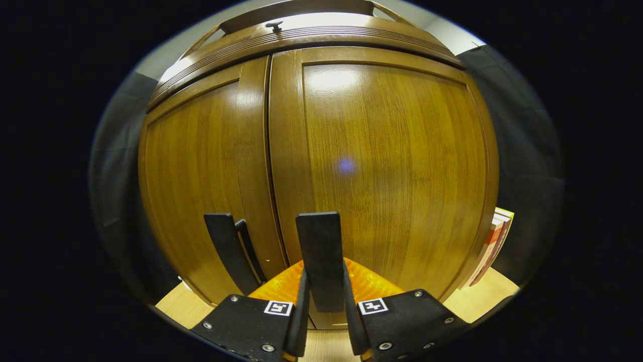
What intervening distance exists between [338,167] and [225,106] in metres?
0.18

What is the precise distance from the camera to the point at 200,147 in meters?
0.17

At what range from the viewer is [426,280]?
0.20m

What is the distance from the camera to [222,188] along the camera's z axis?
0.18m

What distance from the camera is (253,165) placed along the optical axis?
0.510 feet

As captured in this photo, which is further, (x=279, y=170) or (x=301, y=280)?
(x=279, y=170)

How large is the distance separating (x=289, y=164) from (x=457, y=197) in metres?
0.23

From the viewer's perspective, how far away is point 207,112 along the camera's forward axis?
164 millimetres

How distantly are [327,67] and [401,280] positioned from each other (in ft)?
1.19

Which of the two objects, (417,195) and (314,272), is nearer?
(314,272)

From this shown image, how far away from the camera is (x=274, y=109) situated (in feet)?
0.50

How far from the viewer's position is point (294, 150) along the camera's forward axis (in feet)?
0.53

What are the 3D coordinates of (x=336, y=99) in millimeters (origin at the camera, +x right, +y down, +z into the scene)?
(15, -106, 155)

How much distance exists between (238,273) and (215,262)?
118 millimetres

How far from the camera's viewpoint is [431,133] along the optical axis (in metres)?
0.16

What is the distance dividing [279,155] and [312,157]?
3.5cm

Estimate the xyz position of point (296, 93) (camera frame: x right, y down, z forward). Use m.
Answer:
(-0.029, -0.113, 0.150)

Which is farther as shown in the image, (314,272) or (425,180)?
(425,180)

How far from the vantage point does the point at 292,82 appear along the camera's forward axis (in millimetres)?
147

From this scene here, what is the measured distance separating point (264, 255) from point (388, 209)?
0.523 ft

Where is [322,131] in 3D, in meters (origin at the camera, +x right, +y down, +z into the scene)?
(0.000, -0.064, 0.161)
